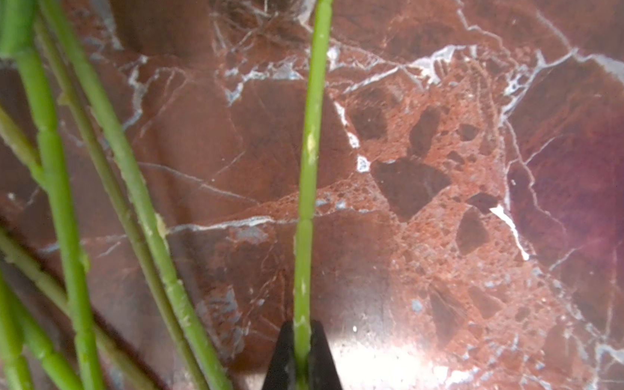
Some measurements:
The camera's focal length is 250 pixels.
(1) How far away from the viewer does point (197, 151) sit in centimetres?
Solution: around 9.2 cm
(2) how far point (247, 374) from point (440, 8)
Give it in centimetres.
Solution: around 15.5 cm
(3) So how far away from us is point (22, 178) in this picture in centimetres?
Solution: around 8.4 cm
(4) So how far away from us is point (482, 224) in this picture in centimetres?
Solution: around 10.8 cm
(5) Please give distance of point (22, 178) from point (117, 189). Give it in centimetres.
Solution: around 3.1 cm
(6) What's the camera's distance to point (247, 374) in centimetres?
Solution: around 9.8 cm
